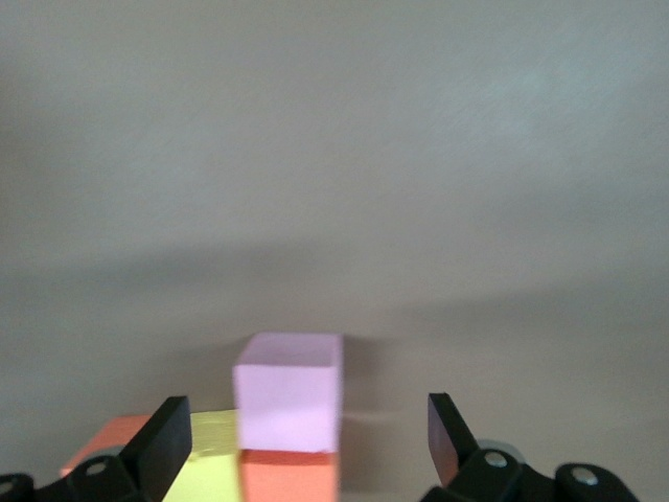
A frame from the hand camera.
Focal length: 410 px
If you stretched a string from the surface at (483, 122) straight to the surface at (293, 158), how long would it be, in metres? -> ~0.134 metres
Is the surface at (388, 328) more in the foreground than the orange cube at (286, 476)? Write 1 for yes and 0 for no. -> 0
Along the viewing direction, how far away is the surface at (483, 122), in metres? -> ~0.278 metres
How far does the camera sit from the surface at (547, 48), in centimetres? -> ~26.7 centimetres
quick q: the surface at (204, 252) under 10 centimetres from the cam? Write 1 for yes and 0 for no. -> 0
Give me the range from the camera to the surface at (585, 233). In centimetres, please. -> ~28.7 centimetres
